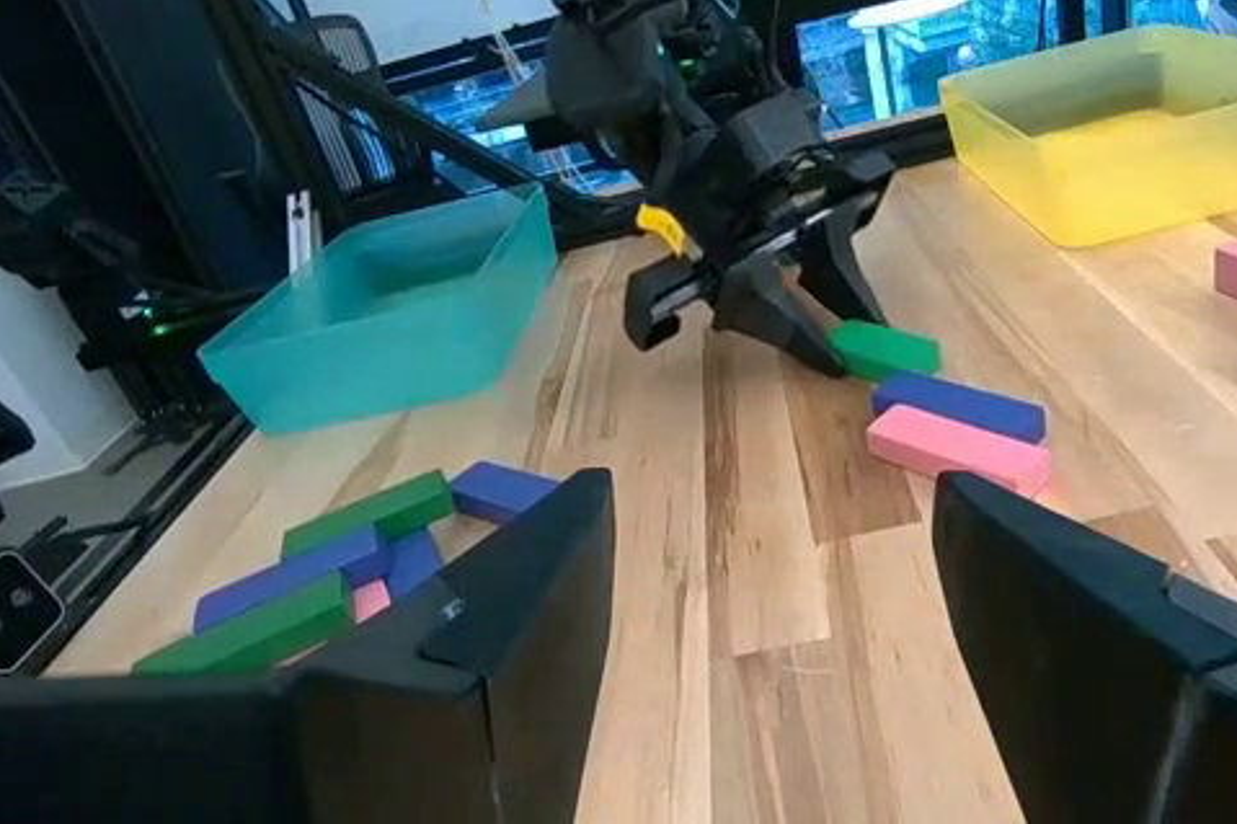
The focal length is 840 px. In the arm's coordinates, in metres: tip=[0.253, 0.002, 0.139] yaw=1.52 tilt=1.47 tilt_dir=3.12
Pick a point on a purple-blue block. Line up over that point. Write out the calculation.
Purple-blue block: pixel (352, 554)
Spot straight below the gripper: below the picture
Gap right in the picture: about -0.200 m
Gap up in the picture: about 0.189 m
Picture right, in the arm's axes = (cos(yaw), sin(yaw)) = (cos(1.52), sin(1.52)) = (0.051, 0.999)
Picture up, in the arm's axes = (-sin(yaw), cos(yaw)) = (-0.999, 0.051)
Move = gap right * picture right + gap up * picture up = -0.200 * (0.051, 0.999) + 0.189 * (-0.999, 0.051) = (-0.199, -0.190) m
Target = tip + move = (0.253, 0.002) + (-0.199, -0.190) = (0.054, -0.188) m
Distance to move = sqrt((-0.199)^2 + (-0.190)^2) = 0.275 m
Lined up before moving (within 0.02 m)? 0.275 >= 0.02, so no
